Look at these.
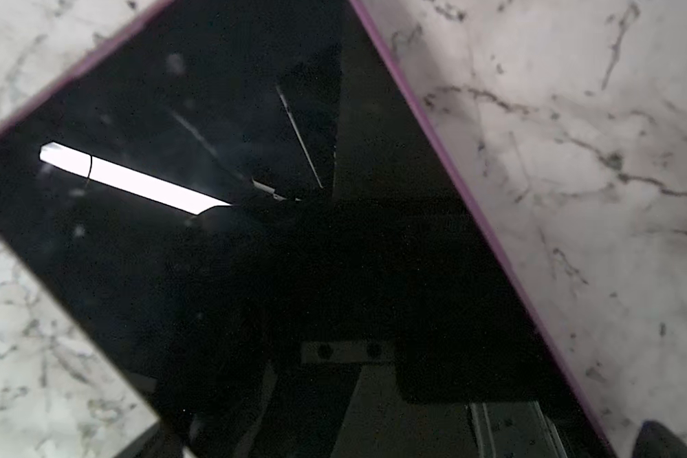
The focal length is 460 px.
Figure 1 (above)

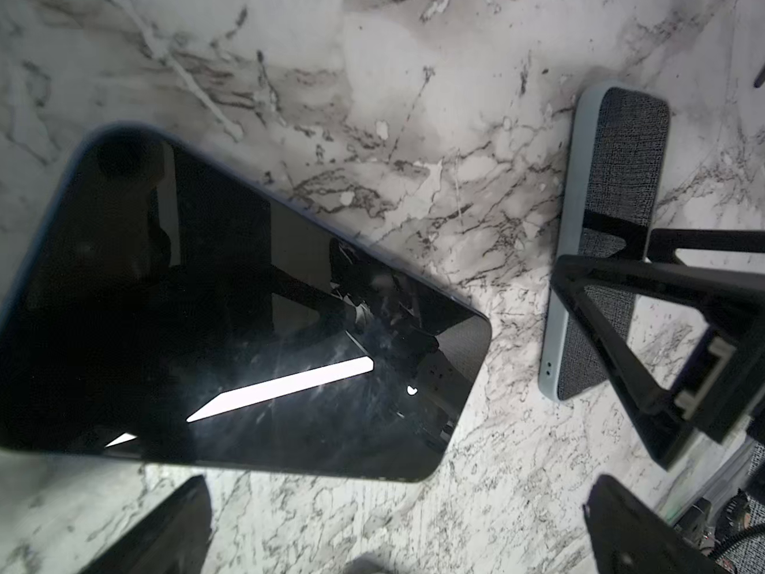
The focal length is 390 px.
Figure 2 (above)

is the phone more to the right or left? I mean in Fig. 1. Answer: Left
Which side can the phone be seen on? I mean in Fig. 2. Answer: Left
